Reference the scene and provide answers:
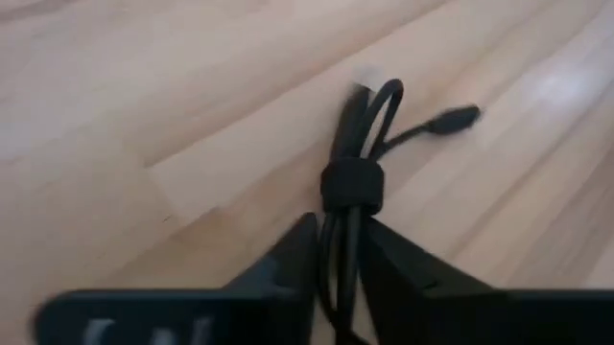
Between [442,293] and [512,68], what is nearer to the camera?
[442,293]

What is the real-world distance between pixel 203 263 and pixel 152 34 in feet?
0.213

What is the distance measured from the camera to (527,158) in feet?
0.379

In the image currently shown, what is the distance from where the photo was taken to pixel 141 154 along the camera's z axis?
79mm

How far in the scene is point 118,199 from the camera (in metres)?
0.075

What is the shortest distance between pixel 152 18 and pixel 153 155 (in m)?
0.041

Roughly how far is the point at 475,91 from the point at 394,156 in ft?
0.160

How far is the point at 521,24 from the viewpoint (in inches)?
5.23

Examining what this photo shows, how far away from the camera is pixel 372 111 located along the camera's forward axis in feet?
0.294

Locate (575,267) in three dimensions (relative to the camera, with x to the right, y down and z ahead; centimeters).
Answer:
(9.5, 3.3, 11.0)

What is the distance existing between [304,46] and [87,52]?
0.060m

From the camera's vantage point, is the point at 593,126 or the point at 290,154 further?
the point at 593,126

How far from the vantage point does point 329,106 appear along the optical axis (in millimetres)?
95

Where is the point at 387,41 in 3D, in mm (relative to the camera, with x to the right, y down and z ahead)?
(27, -47, 109)

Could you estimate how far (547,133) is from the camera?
121 mm

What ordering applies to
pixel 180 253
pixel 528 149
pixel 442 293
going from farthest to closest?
pixel 528 149 > pixel 180 253 > pixel 442 293

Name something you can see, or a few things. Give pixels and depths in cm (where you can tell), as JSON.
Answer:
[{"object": "black USB cable", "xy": [357, 144]}, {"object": "black strap", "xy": [352, 185], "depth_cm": 8.2}]

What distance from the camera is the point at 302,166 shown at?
87 millimetres
